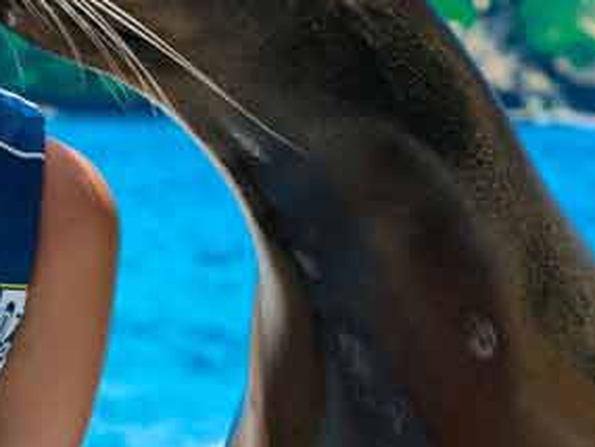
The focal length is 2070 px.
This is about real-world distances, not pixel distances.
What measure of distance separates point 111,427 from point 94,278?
1178cm

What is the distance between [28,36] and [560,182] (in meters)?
37.6

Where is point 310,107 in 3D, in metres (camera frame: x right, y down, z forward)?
(0.01, -0.13, 2.25)

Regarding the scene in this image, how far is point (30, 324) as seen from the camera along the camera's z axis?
2.42 metres

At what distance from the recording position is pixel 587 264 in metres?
2.36

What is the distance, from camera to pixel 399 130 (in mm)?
2246

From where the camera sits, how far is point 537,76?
5021 centimetres

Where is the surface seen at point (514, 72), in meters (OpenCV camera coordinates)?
(5.01, -3.51, 48.57)

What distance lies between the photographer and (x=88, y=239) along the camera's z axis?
2.44 meters

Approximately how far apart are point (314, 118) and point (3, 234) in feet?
1.28

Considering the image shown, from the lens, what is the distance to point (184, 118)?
7.64 feet

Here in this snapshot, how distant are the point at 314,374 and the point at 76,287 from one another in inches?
13.0

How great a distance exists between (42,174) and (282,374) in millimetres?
368

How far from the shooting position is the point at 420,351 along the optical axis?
224 cm

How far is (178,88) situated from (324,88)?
0.17m

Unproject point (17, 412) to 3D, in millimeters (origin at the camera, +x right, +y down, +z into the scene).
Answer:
(-330, 224, 2436)

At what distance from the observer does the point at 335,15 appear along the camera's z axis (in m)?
2.24

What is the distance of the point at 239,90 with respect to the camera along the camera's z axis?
7.44ft
